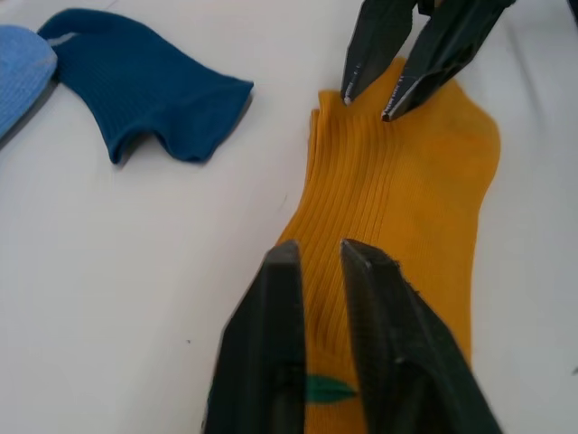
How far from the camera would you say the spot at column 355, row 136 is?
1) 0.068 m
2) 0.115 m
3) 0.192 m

3) 0.192 m

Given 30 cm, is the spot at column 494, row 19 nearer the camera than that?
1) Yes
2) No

1) Yes

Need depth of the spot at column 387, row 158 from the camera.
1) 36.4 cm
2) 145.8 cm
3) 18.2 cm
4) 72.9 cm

3) 18.2 cm

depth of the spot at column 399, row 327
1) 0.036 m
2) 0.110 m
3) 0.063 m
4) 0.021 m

3) 0.063 m

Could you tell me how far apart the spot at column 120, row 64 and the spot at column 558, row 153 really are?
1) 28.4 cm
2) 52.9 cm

1) 28.4 cm

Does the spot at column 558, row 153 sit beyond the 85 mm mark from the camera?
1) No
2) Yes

2) Yes

